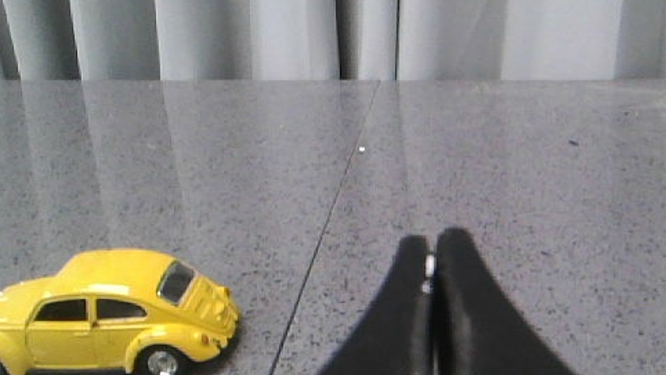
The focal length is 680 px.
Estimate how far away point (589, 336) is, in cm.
29.4
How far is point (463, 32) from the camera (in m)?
0.710
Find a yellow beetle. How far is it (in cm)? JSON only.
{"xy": [137, 310], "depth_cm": 26.8}
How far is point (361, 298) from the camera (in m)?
0.325
